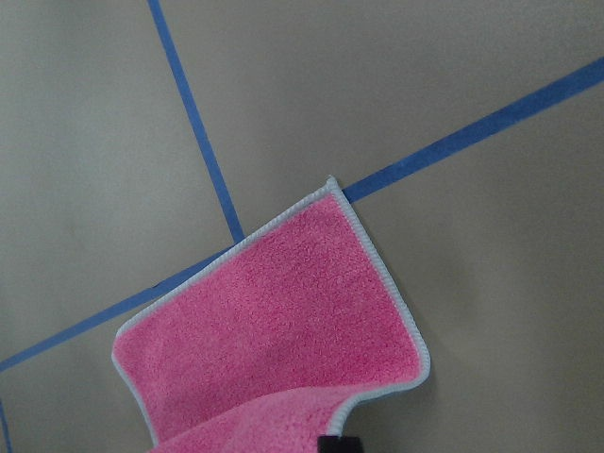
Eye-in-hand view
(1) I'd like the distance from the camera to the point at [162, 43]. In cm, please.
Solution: 33.5 cm
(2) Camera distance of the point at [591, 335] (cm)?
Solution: 20.4 cm
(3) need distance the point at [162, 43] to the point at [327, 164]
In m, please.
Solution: 0.173 m
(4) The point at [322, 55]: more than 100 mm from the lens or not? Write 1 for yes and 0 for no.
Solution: 1
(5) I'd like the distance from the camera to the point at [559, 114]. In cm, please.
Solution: 20.6 cm
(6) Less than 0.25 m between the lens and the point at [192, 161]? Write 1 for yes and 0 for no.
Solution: 0
